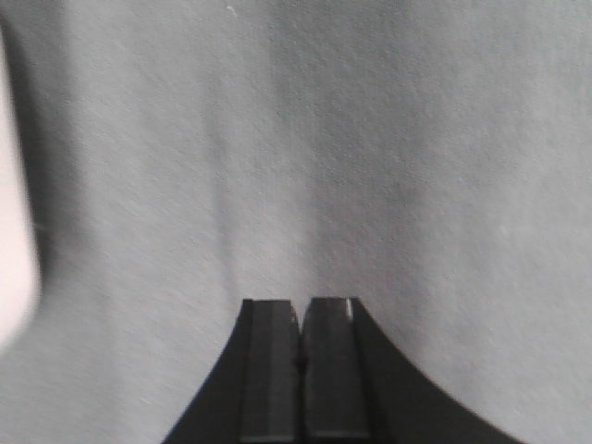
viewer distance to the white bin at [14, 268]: 0.210 m
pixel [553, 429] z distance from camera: 0.210 m
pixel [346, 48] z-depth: 0.199 m
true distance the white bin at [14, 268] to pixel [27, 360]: 0.052 m
